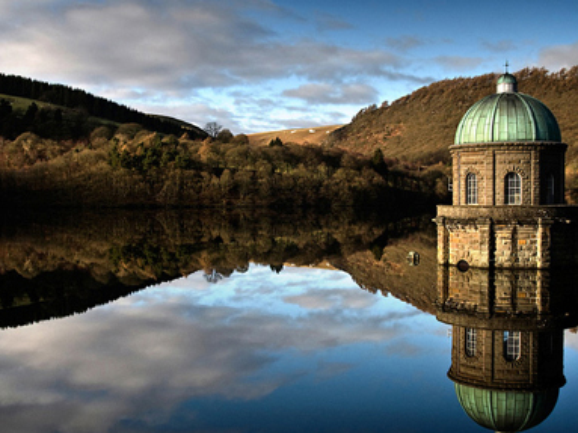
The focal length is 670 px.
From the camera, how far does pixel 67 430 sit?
1331 centimetres

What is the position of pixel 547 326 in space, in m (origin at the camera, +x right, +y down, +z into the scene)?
(8.26, 3.53, 21.65)

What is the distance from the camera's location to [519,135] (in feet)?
111

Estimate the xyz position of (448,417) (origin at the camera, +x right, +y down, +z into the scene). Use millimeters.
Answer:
(3403, 4278, 14317)

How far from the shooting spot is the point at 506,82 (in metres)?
36.6

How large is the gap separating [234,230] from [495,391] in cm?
5289

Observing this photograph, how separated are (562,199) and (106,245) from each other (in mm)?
32097

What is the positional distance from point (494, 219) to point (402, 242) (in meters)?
23.3

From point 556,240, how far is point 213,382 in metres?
22.2

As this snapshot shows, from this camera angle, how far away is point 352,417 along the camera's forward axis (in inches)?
556

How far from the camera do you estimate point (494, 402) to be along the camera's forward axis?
15.3 meters

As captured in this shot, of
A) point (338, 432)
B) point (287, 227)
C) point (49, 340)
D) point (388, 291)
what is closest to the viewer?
point (338, 432)

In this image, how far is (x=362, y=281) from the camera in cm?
3453

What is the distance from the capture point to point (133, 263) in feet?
133

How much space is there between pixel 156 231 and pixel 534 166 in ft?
131

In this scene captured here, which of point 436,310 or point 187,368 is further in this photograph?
point 436,310

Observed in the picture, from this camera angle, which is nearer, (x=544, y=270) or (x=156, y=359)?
(x=156, y=359)

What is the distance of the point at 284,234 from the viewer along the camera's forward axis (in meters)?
63.0

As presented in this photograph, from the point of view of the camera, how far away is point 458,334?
21233 mm

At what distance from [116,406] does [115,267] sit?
24674 millimetres

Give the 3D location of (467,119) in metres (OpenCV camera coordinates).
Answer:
(9.37, -5.09, 35.45)

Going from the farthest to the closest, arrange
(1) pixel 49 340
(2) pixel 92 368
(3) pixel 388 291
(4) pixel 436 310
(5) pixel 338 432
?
(3) pixel 388 291
(4) pixel 436 310
(1) pixel 49 340
(2) pixel 92 368
(5) pixel 338 432
